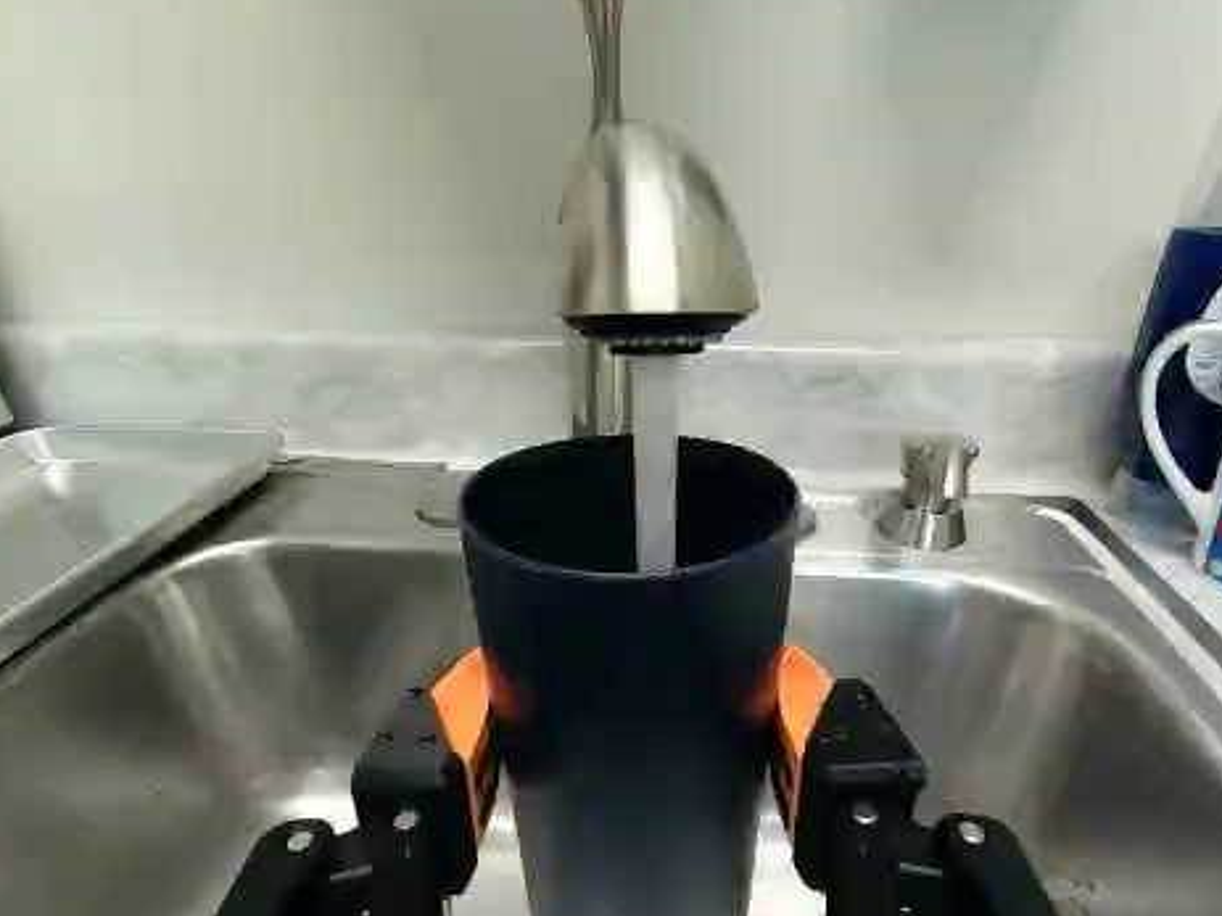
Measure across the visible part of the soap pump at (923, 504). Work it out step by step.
Physical size ≈ 6.7 cm
Endpoints: (917, 547), (933, 435)
Apparent size = √((933 − 917)² + (547 − 435)²) = 113 px
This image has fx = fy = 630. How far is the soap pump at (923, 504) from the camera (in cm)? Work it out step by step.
Depth = focal length × physical size ÷ apparent size = 630 × 6.7 ÷ 113 = 37.4 cm
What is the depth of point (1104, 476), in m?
0.44
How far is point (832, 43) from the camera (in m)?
0.36
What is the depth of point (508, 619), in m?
0.12
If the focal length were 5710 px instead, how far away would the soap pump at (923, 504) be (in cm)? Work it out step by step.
Depth = focal length × physical size ÷ apparent size = 5710 × 6.7 ÷ 113 = 338.6 cm
